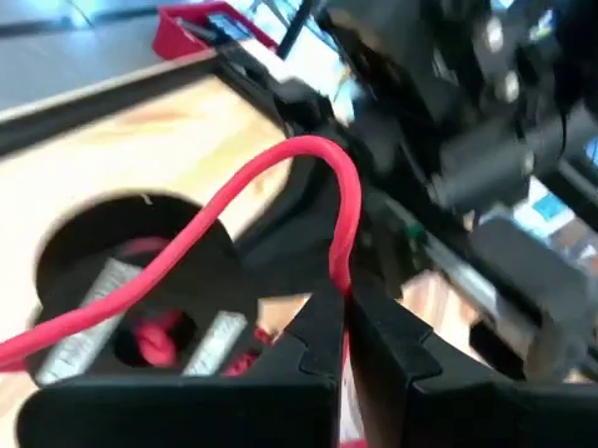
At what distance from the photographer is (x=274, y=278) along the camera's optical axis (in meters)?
0.155

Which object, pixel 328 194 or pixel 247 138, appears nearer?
pixel 328 194

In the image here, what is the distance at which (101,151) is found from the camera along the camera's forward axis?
1.251 ft

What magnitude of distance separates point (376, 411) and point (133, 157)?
1.260ft

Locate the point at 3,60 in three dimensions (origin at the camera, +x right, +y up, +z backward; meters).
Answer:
(-1.078, 0.596, -1.456)

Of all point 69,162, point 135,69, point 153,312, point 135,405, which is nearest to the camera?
point 135,405

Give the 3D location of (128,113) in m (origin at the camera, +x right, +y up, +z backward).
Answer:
(-0.182, 0.118, -0.431)

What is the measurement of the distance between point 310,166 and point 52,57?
1.844m

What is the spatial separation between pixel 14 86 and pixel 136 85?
4.289ft

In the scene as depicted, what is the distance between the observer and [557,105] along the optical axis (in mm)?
157

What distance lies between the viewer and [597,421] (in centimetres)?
3.5

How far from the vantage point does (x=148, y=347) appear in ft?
0.387

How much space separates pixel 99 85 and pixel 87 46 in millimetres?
1623

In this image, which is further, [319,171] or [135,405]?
[319,171]

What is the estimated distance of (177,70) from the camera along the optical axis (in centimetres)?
50.1

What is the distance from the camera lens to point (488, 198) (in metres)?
0.153

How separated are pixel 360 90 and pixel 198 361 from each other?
0.380 ft

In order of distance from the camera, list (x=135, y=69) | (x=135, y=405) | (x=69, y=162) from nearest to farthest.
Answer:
(x=135, y=405)
(x=69, y=162)
(x=135, y=69)

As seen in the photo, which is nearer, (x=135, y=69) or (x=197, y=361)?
(x=197, y=361)

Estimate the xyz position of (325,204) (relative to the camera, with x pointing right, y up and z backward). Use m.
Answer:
(0.010, 0.007, -0.156)

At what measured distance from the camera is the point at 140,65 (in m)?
1.839

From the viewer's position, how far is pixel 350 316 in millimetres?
86

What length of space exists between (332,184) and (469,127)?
0.053 metres
